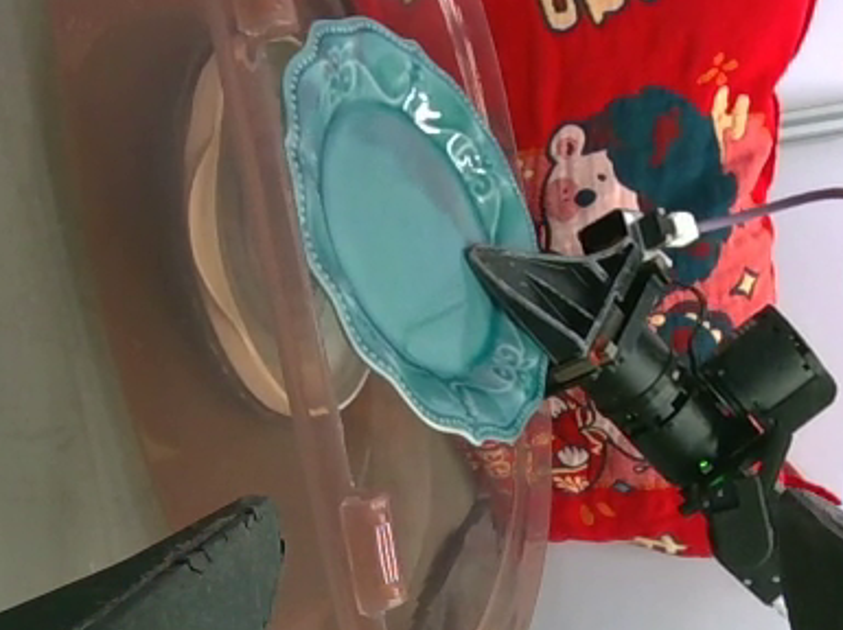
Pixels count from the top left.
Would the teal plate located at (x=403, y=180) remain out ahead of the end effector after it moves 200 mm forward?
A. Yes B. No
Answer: A.
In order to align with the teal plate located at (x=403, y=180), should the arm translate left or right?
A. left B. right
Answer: A.
